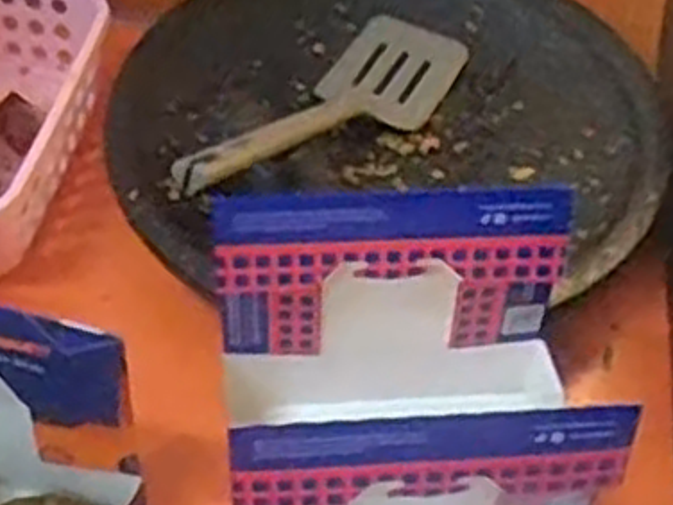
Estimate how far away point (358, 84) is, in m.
0.686
